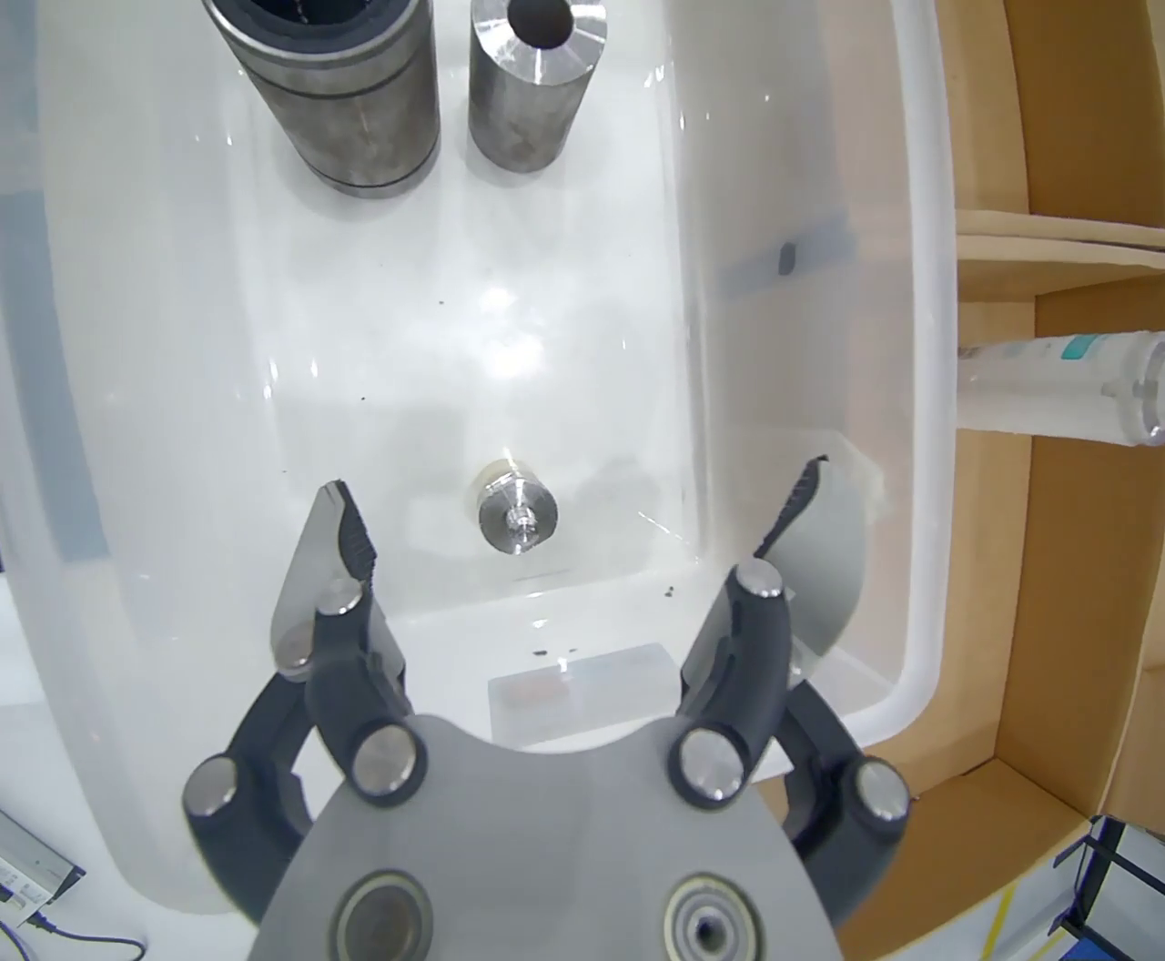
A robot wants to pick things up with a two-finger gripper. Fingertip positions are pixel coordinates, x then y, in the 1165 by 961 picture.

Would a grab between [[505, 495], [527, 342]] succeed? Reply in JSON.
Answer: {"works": false, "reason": "finger_hits_object"}

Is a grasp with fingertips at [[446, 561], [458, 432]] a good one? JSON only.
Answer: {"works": false, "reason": "slips"}

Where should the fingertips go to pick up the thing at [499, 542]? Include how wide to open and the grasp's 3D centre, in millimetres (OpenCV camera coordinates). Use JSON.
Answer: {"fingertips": [[450, 529], [562, 467]], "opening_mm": 47, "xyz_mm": [-22, 13, 162]}

